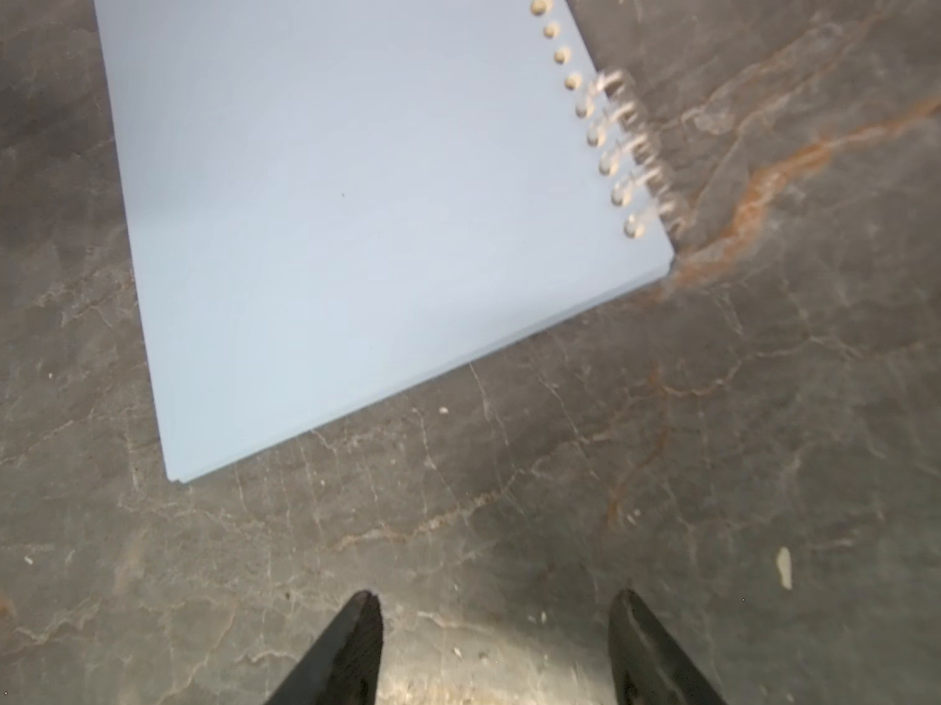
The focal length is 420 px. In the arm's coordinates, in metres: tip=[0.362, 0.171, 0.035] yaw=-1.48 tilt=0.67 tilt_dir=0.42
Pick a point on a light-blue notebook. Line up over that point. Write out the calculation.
Light-blue notebook: pixel (376, 216)
Spot straight below the gripper: (519, 577)
Gap right in the image ≈ -0.048 m
Gap up in the image ≈ 0.108 m
Image right, in the arm's axes = (cos(yaw), sin(yaw)) = (cos(-1.48), sin(-1.48)) = (0.091, -0.996)
Image up, in the arm's axes = (-sin(yaw), cos(yaw)) = (0.996, 0.091)
Move = gap right × image right + gap up × image up = -0.048 × (0.091, -0.996) + 0.108 × (0.996, 0.091) = (0.103, 0.058) m
New position = tip + move = (0.362, 0.171) + (0.103, 0.058) = (0.465, 0.229) m
Distance to move = √(0.103² + 0.058²) = 0.118 m
Lined up before the move (within 0.02 m)? 0.118 ≥ 0.02, so no
